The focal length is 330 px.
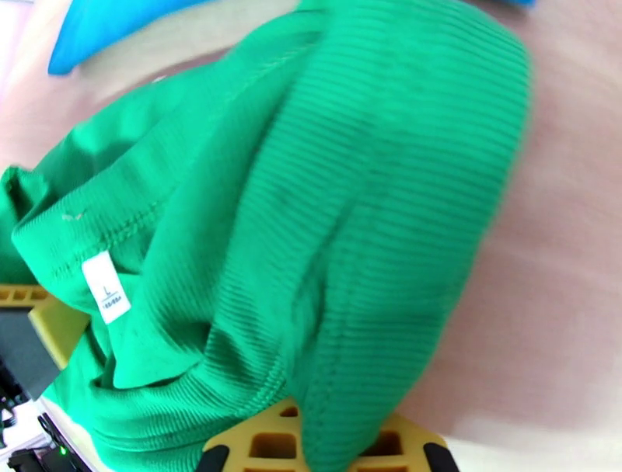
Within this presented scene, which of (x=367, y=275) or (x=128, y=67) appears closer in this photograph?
(x=367, y=275)

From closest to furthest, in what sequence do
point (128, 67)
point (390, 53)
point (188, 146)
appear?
point (390, 53) → point (188, 146) → point (128, 67)

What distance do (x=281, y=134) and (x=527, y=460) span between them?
0.127 m

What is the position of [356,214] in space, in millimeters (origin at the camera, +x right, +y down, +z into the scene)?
(7, -6, 68)

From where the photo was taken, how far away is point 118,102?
9.9 centimetres

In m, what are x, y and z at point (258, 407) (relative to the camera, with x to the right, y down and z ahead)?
(-0.018, 0.049, 0.087)

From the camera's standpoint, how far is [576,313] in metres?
0.064

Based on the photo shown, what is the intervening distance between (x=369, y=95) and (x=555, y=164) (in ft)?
0.161

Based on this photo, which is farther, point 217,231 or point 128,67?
point 128,67

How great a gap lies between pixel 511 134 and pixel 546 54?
0.030 metres

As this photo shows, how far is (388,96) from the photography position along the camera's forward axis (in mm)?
64

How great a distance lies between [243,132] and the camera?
0.074 meters

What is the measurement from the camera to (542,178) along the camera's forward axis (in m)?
0.065

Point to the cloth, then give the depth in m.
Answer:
(312, 216), 0.070 m

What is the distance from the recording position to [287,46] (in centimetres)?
7.2

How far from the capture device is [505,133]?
0.199 feet

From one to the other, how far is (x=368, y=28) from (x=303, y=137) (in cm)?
3.1

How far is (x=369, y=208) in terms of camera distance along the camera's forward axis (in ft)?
0.218
